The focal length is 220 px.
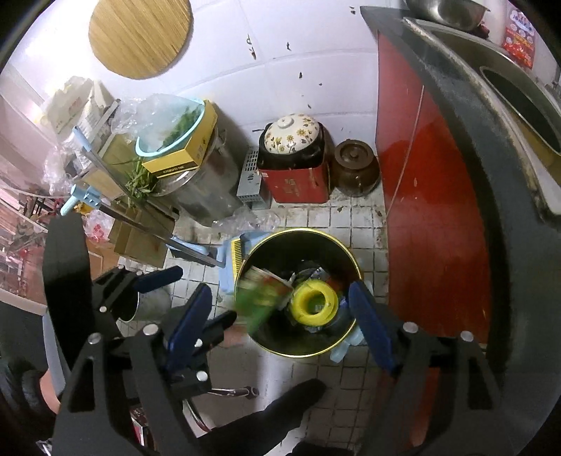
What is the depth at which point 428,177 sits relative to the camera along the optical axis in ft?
1.027

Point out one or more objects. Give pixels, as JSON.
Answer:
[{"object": "yellow spool", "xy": [314, 301]}]

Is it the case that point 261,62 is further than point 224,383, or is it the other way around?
point 224,383

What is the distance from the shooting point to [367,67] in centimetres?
55.3

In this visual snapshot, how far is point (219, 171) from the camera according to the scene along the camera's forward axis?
2.863ft

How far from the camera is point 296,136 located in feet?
2.375

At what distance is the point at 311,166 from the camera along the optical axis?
0.758 metres

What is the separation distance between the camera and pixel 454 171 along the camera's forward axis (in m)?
0.210

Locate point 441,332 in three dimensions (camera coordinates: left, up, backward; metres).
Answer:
(-0.236, -0.152, -0.226)

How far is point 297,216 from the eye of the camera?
0.995 m

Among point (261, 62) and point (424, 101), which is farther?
point (261, 62)

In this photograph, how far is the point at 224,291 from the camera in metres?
0.872

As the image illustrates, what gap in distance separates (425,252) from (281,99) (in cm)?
76.3

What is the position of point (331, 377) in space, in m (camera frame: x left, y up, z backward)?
(-0.197, -0.587, -0.690)

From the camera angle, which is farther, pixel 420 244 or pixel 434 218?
pixel 420 244

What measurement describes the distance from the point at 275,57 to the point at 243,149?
1.758 ft

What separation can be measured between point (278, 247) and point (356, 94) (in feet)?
2.202

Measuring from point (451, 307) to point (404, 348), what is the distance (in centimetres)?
24.3
